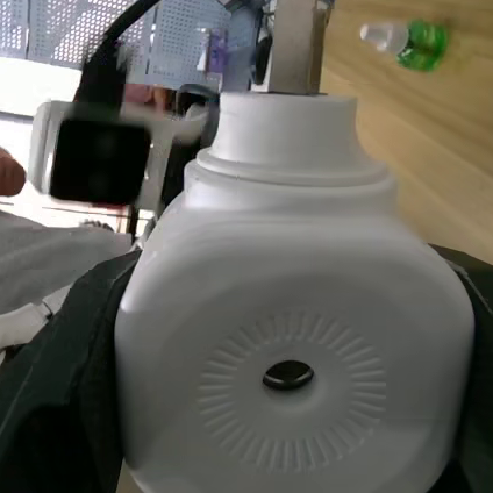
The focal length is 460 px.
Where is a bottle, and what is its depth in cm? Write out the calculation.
Pixel: (416, 42)
Edges: (376, 45), (447, 45)
Apparent span = 447 − 376 = 71 px
Actual span ≈ 6.8 cm
Depth = focal length × actual span ÷ apparent span = 460 × 6.8 ÷ 71 = 44.1 cm
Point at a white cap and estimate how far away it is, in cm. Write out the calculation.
Pixel: (388, 36)
Edges: (362, 38), (407, 38)
Apparent span = 407 − 362 = 45 px
Actual span ≈ 4.2 cm
Depth = focal length × actual span ÷ apparent span = 460 × 4.2 ÷ 45 = 42.9 cm
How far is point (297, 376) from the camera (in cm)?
7.4
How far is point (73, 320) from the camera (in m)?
0.069
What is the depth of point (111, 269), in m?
0.082
